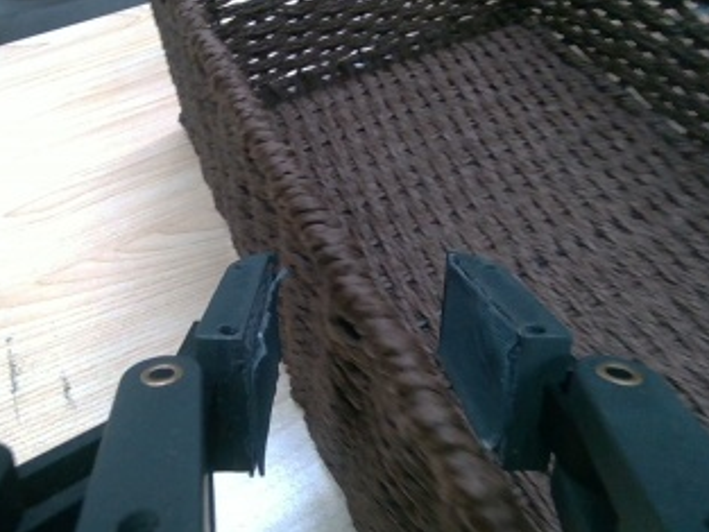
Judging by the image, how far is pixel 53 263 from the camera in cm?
23.6

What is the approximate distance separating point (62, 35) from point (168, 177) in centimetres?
19.2

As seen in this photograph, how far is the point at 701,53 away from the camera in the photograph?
270 mm

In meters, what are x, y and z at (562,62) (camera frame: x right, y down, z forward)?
(0.132, -0.131, 0.326)

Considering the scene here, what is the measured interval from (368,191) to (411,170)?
28mm

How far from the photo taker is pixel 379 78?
31.2 cm

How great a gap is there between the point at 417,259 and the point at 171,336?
0.12m

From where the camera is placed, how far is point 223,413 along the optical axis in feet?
0.24

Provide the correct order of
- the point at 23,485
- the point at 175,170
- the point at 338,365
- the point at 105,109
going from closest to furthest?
1. the point at 23,485
2. the point at 338,365
3. the point at 175,170
4. the point at 105,109

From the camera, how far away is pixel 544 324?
78 millimetres

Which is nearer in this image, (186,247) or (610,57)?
(186,247)

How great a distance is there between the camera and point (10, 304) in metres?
0.22

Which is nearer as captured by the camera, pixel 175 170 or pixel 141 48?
pixel 175 170

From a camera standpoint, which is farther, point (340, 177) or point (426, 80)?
point (426, 80)

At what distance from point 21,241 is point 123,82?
0.14m

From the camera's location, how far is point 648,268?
9.41 inches

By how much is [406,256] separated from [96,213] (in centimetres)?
16.8

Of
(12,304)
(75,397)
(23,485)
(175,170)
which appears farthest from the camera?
(175,170)

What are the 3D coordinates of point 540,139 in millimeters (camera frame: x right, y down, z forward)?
(104, -72, 287)

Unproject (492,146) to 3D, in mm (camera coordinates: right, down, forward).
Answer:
(77, -67, 283)

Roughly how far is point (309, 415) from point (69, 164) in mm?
213

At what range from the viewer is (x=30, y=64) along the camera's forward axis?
0.33 metres

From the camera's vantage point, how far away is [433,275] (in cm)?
23.1
